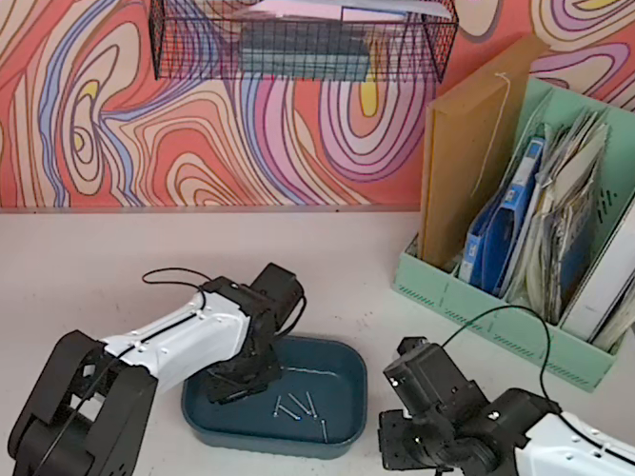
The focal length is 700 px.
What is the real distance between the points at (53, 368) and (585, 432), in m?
0.438
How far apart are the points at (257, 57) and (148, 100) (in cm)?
31.0
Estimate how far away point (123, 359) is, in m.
0.582
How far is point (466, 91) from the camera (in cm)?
90.3
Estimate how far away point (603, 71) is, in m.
1.066
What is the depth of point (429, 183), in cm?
95.5
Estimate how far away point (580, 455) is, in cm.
55.2
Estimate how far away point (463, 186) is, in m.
1.044
